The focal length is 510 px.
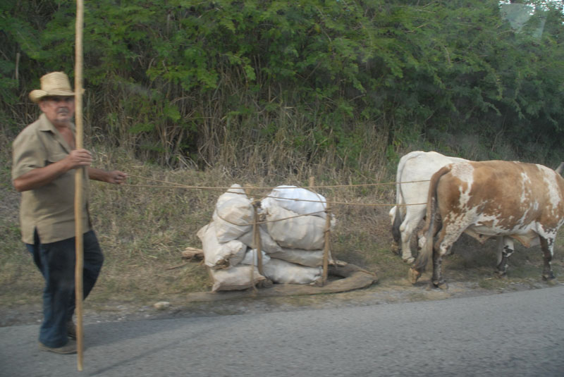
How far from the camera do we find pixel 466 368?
3668 millimetres

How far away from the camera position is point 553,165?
13.1 metres

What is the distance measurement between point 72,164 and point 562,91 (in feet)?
36.3

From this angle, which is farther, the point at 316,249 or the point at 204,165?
the point at 204,165

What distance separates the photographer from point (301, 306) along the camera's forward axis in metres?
5.17

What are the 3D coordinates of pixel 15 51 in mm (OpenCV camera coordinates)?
(-4378, -2250, 8430)

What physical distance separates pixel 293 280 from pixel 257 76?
4.93m

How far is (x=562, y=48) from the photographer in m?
11.5

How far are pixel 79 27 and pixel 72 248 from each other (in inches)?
60.5

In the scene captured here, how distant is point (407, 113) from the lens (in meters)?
10.6

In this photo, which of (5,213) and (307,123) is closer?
(5,213)

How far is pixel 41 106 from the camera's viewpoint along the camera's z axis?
12.0 ft

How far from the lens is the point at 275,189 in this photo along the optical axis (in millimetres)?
5727

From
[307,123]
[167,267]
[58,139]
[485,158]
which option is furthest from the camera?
[485,158]

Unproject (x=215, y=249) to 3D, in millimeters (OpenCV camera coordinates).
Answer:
(-667, 614, 5129)

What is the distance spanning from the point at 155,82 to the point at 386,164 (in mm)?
4567

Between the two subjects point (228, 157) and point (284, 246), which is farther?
point (228, 157)

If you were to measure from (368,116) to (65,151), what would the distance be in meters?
7.26

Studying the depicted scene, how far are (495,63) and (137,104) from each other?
735 cm

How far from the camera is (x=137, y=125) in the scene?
27.6 feet

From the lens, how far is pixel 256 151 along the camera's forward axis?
891 cm

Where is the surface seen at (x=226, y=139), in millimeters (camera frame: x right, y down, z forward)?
(-959, -855, 8875)

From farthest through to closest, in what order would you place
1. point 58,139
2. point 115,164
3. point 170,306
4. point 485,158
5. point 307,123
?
point 485,158, point 307,123, point 115,164, point 170,306, point 58,139
